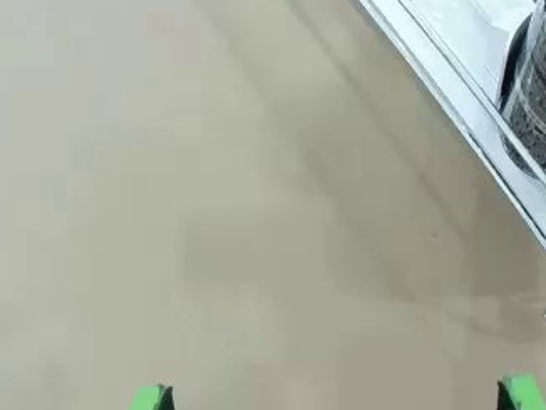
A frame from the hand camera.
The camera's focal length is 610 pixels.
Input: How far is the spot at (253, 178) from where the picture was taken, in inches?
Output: 11.0 in.
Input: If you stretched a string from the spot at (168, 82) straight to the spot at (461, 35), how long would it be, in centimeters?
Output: 14.6 cm.
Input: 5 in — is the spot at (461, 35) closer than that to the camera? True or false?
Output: False.
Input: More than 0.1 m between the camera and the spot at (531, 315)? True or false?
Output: True.
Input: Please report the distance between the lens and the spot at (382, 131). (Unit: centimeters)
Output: 27.0 cm.
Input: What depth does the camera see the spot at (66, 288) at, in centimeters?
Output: 29.2 cm.
